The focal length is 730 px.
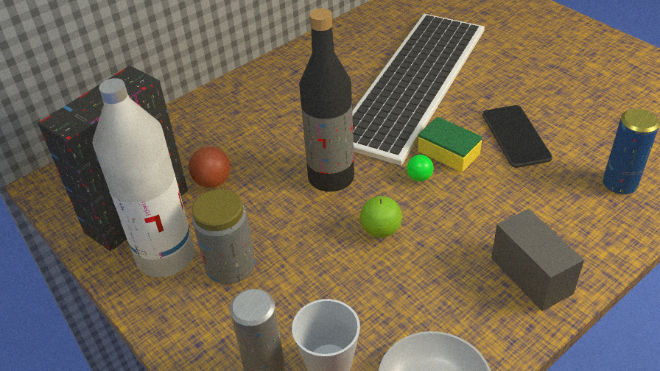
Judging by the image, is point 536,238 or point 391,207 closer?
point 536,238

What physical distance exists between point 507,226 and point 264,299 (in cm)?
36.0

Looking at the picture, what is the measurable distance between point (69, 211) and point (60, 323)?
94.1 cm

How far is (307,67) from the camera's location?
1039mm

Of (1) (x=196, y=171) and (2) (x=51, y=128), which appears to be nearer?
(2) (x=51, y=128)

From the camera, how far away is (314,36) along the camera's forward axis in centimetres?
99.6

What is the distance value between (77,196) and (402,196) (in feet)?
1.600

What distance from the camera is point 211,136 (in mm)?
1280

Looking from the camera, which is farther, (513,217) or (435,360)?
(513,217)

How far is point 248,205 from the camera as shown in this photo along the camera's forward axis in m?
1.155

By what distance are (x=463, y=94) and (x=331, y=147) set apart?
350 millimetres

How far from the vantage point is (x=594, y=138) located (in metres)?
1.228

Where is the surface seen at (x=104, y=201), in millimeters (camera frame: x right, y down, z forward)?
(-321, 23, 1044)

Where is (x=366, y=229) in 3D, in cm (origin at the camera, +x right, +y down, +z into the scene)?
(5.4, 6.4, 107.2)

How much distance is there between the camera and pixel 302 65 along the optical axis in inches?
55.85

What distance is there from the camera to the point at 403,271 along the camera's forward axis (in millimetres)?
1045

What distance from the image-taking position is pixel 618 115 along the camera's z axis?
1269 mm

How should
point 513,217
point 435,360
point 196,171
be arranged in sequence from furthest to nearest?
point 196,171 > point 513,217 > point 435,360

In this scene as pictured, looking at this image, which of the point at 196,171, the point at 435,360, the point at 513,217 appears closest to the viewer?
the point at 435,360

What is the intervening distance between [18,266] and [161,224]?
135.0 cm

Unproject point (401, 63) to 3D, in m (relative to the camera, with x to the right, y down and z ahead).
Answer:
(0.136, -0.230, 1.379)

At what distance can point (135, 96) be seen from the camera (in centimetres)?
100.6

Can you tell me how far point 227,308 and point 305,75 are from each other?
1.137ft
